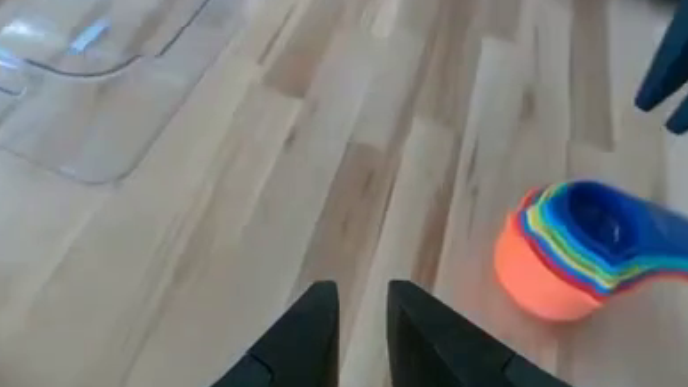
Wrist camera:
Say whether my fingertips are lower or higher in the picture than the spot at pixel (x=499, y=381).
higher

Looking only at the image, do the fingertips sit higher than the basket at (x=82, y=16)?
no

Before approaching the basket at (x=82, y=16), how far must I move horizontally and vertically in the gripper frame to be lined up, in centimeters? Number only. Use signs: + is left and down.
20.0, -4.4

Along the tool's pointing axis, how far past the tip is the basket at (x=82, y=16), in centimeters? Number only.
39.2

